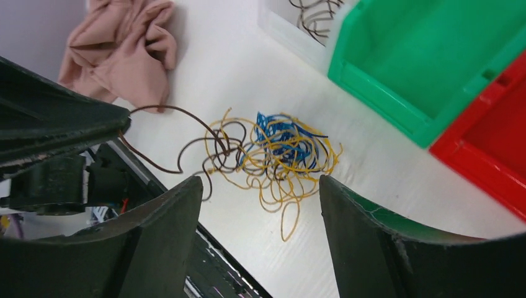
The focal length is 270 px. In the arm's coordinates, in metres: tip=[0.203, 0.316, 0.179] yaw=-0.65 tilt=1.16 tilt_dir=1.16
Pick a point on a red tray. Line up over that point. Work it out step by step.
Red tray: at (472, 152)
Spot straight below the gripper: (331, 193)
Gap right in the picture ≈ 0.120 m
Gap up in the picture ≈ 0.026 m
Picture right, in the arm's axes = (cos(yaw), sin(yaw)) = (cos(-0.65), sin(-0.65)) = (0.796, -0.605)
Picture up, in the arm's axes = (-sin(yaw), cos(yaw)) = (0.605, 0.796)
Move = gap right * picture right + gap up * picture up = 0.120 * (0.796, -0.605) + 0.026 * (0.605, 0.796) = (0.111, -0.052) m
Target = tip + move = (0.203, 0.316) + (0.111, -0.052) = (0.314, 0.264) m
Distance to move = sqrt(0.111^2 + (-0.052)^2) = 0.123 m
Lined up before moving (within 0.02 m)? 0.123 >= 0.02, so no
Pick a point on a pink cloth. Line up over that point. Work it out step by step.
Pink cloth: at (119, 57)
Spot straight below the gripper: (331, 193)
Gap right in the picture ≈ -0.316 m
Gap up in the picture ≈ 0.222 m
Picture right, in the arm's axes = (cos(yaw), sin(yaw)) = (cos(-0.65), sin(-0.65)) = (0.796, -0.605)
Picture up, in the arm's axes = (-sin(yaw), cos(yaw)) = (0.605, 0.796)
Move = gap right * picture right + gap up * picture up = -0.316 * (0.796, -0.605) + 0.222 * (0.605, 0.796) = (-0.117, 0.368) m
Target = tip + move = (0.203, 0.316) + (-0.117, 0.368) = (0.086, 0.684) m
Distance to move = sqrt((-0.117)^2 + 0.368^2) = 0.386 m
Lined up before moving (within 0.02 m)? 0.386 >= 0.02, so no
